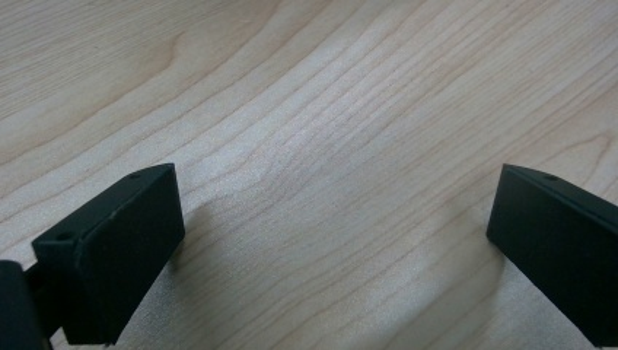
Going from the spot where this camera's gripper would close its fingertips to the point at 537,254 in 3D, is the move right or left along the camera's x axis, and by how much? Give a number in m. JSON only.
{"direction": "right", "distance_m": 0.053}

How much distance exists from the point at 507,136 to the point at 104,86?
203mm

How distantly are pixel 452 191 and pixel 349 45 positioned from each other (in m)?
0.093

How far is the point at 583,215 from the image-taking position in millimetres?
72

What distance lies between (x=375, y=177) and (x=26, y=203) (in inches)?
6.07

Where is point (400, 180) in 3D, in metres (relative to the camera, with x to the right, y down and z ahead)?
(0.042, 0.002, 0.147)

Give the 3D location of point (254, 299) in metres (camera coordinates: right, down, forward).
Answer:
(-0.023, 0.051, 0.130)

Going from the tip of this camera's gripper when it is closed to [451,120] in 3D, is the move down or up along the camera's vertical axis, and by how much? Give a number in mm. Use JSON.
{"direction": "up", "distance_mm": 29}

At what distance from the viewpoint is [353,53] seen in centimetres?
16.9

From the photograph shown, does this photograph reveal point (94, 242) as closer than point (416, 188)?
Yes

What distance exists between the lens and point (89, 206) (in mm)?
72

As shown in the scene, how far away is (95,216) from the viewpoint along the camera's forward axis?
0.068 meters

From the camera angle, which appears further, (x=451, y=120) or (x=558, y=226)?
(x=451, y=120)

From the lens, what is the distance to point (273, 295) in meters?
0.130

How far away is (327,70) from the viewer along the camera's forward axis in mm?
164

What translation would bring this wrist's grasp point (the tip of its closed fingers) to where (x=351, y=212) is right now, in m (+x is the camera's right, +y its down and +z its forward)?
(0.009, 0.015, 0.030)

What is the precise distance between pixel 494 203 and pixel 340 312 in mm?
72

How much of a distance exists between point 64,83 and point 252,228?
12.2cm

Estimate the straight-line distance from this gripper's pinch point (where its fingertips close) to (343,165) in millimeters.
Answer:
38

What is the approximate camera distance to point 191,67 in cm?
16.3

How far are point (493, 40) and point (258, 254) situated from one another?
0.170 meters

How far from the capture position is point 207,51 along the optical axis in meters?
0.167

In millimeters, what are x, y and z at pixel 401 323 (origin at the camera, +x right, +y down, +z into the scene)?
(37, 60, 128)

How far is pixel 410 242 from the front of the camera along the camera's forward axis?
13.8 centimetres

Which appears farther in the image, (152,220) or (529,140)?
(529,140)
